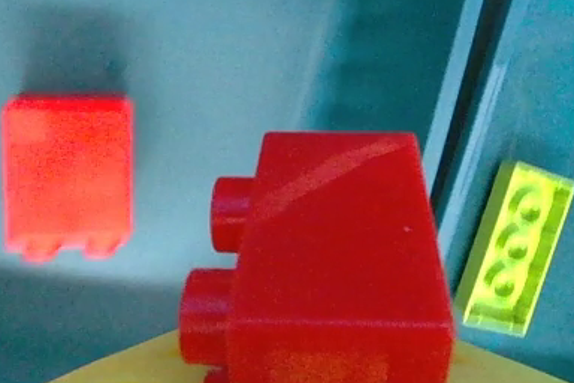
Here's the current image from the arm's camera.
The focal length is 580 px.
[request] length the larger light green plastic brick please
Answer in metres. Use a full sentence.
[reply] In the real world, the longest dimension of the larger light green plastic brick is about 0.067 m.
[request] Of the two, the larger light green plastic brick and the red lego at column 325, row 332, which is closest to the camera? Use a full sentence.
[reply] Measured from the camera, the closer of the larger light green plastic brick and the red lego at column 325, row 332 is the red lego.
